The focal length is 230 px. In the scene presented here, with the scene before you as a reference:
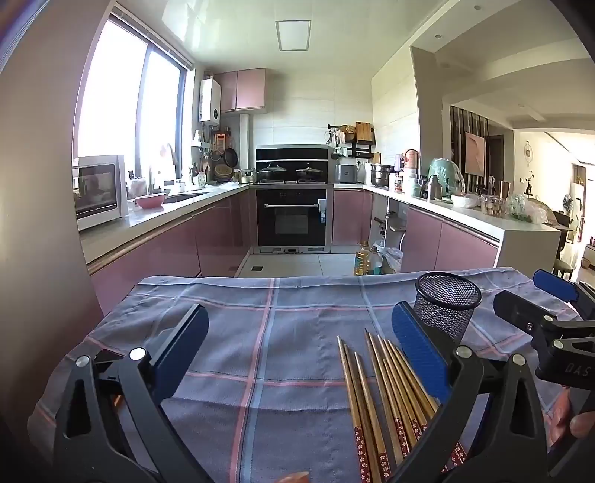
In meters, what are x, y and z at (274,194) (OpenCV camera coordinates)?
(-0.272, -0.481, 2.380)

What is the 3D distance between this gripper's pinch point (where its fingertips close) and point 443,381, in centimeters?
9.0

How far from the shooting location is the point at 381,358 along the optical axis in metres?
0.244

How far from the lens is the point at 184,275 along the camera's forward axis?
3.096 ft

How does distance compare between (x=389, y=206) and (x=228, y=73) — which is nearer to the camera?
(x=389, y=206)

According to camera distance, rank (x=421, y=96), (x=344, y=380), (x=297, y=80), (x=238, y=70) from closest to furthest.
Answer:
1. (x=344, y=380)
2. (x=421, y=96)
3. (x=238, y=70)
4. (x=297, y=80)

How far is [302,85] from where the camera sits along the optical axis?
249.7 centimetres

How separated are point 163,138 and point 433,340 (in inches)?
91.16

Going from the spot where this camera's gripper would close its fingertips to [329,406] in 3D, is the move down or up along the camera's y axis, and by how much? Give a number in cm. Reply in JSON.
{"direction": "down", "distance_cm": 13.2}

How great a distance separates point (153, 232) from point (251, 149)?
7.597ft

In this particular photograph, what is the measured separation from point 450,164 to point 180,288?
185.8 cm

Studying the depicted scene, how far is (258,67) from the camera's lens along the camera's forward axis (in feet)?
7.087

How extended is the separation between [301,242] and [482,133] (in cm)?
359.7

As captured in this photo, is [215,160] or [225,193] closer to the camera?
[225,193]

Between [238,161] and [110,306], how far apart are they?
261.1 centimetres

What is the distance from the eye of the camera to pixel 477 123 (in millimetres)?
2591

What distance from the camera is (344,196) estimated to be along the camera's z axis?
7.786 ft

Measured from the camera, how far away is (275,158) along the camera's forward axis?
2669 mm

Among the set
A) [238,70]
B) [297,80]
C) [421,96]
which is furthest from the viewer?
[297,80]

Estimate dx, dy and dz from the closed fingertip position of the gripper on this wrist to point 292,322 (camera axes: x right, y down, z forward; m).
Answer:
(-0.010, 0.086, 0.193)

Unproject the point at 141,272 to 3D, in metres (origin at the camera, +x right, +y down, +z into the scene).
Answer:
(-0.519, 0.104, 0.613)

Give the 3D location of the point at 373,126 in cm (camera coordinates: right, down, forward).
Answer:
(96.6, -151.1, 265.3)

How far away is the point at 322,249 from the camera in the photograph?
8.409 ft

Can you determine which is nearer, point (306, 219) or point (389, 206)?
point (389, 206)

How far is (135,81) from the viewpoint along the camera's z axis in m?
1.069

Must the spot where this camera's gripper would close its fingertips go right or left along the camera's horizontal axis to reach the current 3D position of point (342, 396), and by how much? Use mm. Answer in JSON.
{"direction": "right", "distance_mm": 44}

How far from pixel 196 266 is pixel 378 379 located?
1070 millimetres
